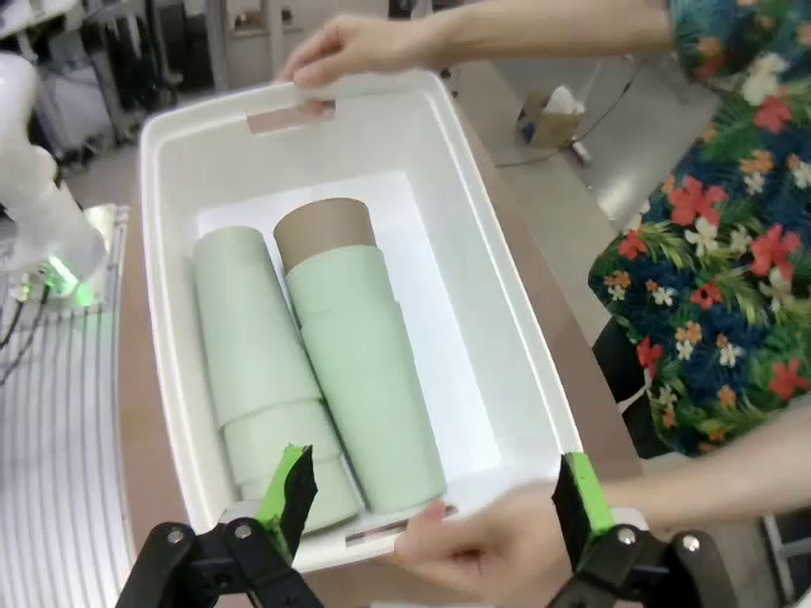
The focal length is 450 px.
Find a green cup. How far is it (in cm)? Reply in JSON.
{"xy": [359, 348], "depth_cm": 30.5}
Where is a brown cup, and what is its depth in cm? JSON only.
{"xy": [306, 231], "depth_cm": 32.4}
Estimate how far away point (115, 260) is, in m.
0.717
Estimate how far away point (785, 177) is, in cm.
35.0
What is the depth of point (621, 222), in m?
2.067
